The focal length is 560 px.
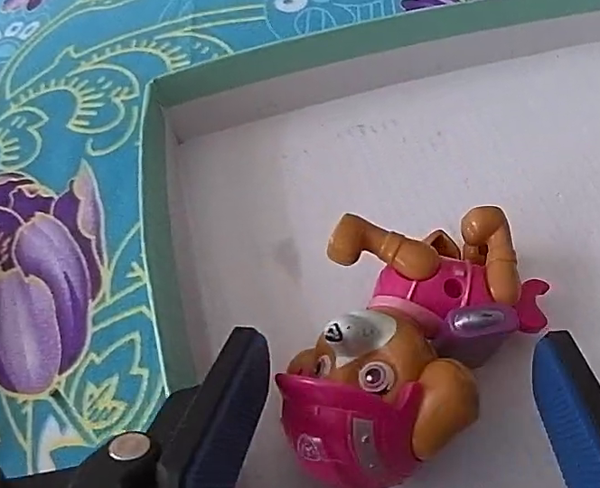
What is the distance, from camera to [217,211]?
181mm

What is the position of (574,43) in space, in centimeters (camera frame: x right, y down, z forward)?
(11.5, -8.5, 20.4)

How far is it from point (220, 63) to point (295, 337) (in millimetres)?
94

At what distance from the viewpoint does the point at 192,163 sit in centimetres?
19.3

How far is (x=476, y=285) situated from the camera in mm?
130

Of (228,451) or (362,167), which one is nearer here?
(228,451)

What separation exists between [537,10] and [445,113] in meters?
0.059

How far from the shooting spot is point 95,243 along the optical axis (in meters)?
0.186

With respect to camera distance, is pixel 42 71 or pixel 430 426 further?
pixel 42 71

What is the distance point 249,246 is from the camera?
0.173 meters

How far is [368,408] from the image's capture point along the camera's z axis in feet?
0.348

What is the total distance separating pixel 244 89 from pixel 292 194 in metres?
0.042

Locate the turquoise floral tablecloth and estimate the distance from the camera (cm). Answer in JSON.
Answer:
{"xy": [43, 62], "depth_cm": 23.6}

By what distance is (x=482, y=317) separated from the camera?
121mm

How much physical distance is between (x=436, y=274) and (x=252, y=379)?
52 mm

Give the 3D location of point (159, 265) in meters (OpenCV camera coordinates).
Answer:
(-0.038, 0.006, 0.148)

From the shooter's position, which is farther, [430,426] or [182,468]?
[430,426]

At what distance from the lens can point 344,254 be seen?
5.29 inches
